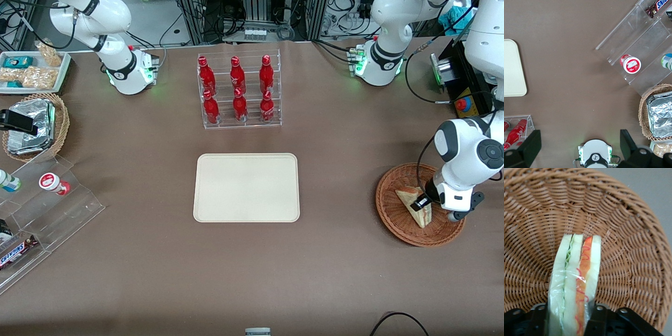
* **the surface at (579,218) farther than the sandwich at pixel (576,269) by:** 6.2 centimeters
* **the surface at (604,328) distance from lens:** 8.6 centimeters
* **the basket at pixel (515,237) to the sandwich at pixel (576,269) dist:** 11.4 centimeters
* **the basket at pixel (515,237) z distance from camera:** 19.0 centimeters
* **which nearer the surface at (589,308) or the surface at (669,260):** the surface at (589,308)
